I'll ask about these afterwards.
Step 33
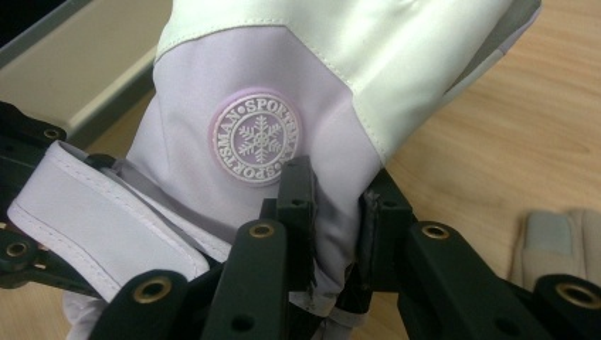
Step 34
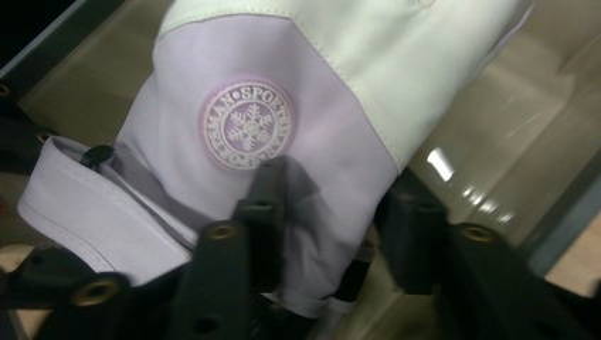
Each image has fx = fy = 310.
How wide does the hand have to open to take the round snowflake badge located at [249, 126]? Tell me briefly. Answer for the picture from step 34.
Approximately 27 millimetres.
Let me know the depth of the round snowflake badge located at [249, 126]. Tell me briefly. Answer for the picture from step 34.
The depth is 87 millimetres.
